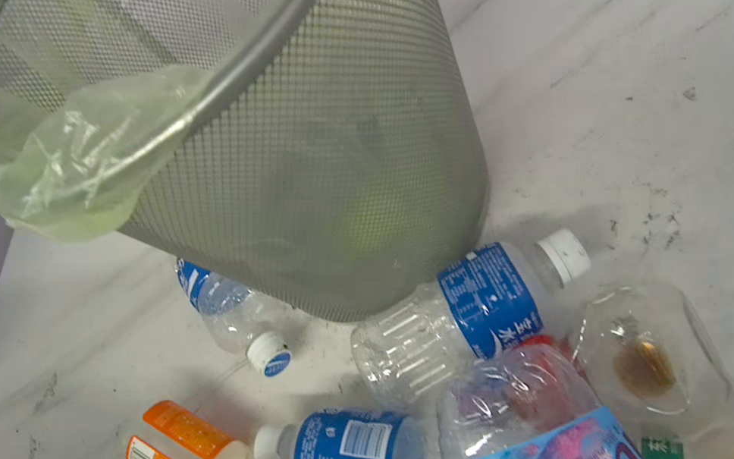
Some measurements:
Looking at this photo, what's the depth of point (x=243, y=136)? Maybe 19.0 cm.
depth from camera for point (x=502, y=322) About 33.0 cm from the camera.
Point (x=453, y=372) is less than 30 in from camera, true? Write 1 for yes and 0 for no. 1
